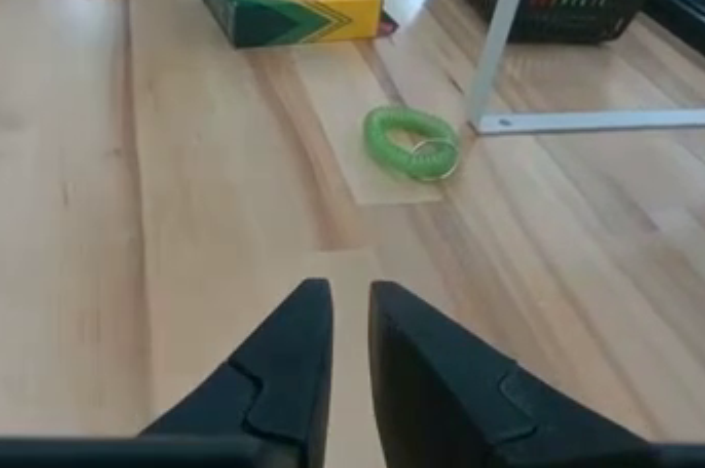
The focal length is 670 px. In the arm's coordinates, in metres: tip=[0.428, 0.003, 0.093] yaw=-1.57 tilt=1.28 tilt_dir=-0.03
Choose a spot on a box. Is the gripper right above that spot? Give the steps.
Box: at (286, 1)
Spot straight below the gripper: below the picture
Offset right in the picture: about -0.010 m
Offset up in the picture: about 0.307 m
Picture right, in the arm's axes = (cos(yaw), sin(yaw)) = (cos(-1.57), sin(-1.57)) = (0.001, -1.000)
Picture up, in the arm's axes = (-sin(yaw), cos(yaw)) = (1.000, 0.001)
Move = offset right * picture right + offset up * picture up = -0.010 * (0.001, -1.000) + 0.307 * (1.000, 0.001) = (0.307, 0.010) m
Target = tip + move = (0.428, 0.003) + (0.307, 0.010) = (0.735, 0.013) m
Length of the move = sqrt(0.307^2 + 0.010^2) = 0.307 m
Lined up (within 0.02 m)? 0.307 >= 0.02, so no
